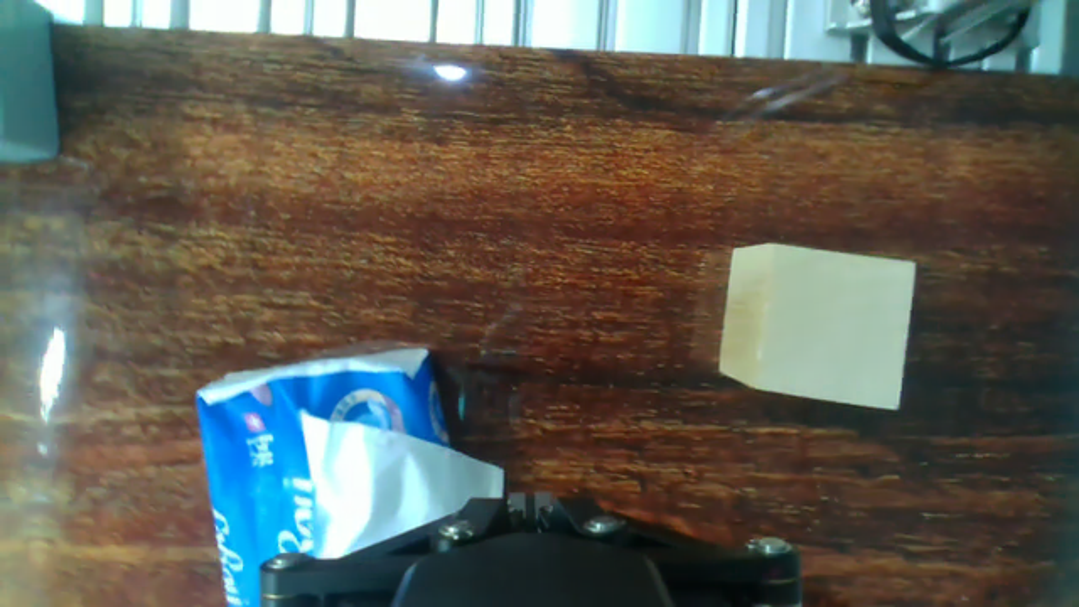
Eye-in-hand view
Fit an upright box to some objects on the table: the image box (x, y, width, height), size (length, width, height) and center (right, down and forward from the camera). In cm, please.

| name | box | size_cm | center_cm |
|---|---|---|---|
| light wooden block | [720, 244, 195, 166] | [6.1, 5.9, 6.1] | [11.6, 0.8, 33.4] |

